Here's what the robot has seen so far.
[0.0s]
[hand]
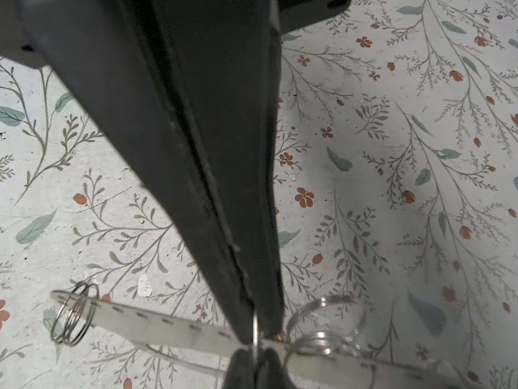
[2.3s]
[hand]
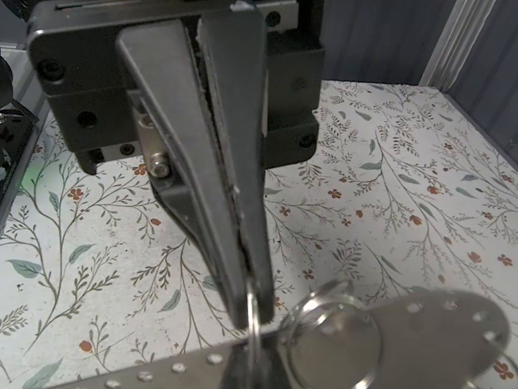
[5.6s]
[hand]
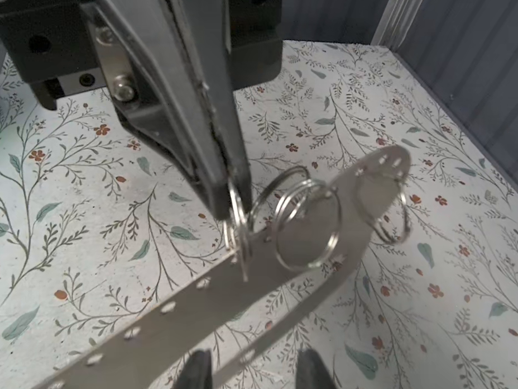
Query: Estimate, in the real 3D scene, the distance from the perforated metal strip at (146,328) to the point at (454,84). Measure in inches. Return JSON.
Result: {"value_in": 29.9}
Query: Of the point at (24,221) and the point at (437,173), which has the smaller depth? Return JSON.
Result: {"value": "point at (24,221)"}
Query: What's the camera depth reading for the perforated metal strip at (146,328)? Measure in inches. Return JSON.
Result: {"value_in": 3.8}
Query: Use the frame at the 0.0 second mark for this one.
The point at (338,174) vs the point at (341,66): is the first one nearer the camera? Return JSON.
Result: {"value": true}
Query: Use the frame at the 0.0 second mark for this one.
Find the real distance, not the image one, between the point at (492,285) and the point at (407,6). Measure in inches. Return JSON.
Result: {"value_in": 12.2}
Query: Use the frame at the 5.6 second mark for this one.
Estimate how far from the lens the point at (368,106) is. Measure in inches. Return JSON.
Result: {"value_in": 24.9}
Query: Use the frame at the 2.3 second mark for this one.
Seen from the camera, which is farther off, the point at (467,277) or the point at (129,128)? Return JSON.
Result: {"value": "point at (467,277)"}
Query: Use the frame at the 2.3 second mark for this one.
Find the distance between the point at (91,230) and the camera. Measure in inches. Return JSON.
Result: {"value_in": 15.5}
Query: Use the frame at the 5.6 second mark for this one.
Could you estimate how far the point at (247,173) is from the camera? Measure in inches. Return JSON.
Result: {"value_in": 3.4}
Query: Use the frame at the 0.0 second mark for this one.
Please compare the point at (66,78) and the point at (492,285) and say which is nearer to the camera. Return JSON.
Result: {"value": "point at (66,78)"}
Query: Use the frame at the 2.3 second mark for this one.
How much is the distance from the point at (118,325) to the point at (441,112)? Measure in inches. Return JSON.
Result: {"value_in": 25.1}
